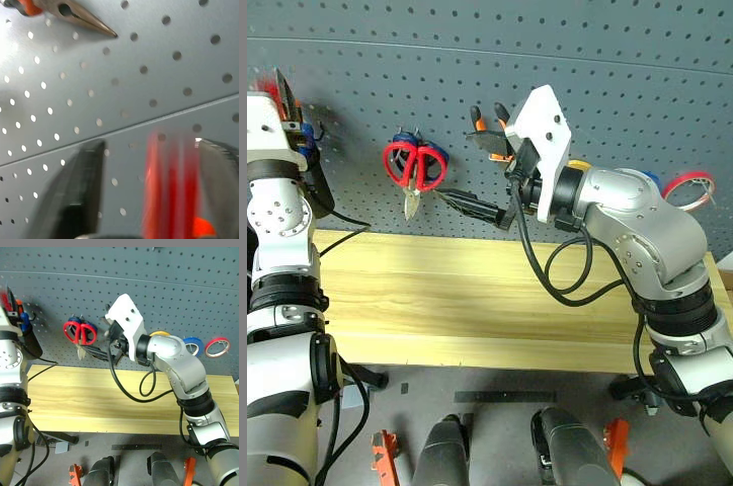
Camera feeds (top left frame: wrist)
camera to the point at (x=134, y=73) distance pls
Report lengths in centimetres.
18.8 centimetres
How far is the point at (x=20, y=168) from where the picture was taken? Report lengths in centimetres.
25.3 centimetres
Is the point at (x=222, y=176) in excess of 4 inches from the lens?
no
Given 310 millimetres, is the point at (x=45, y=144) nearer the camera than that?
yes
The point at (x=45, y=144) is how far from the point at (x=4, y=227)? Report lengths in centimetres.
12.7 centimetres
